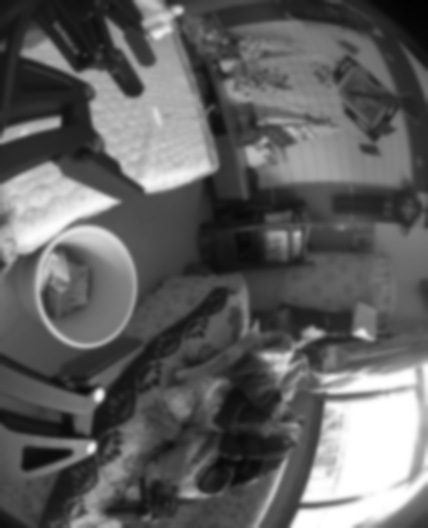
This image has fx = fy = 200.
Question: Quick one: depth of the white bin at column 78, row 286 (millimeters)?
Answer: 529 mm

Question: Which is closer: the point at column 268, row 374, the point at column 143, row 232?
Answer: the point at column 268, row 374

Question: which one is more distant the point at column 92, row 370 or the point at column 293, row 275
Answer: the point at column 293, row 275

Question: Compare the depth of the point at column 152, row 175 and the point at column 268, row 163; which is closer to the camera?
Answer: the point at column 152, row 175

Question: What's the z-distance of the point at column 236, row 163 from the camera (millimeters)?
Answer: 1373 mm

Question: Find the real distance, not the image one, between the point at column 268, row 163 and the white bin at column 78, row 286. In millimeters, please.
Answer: 1698 mm

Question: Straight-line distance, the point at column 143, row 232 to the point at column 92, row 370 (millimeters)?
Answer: 1038 mm

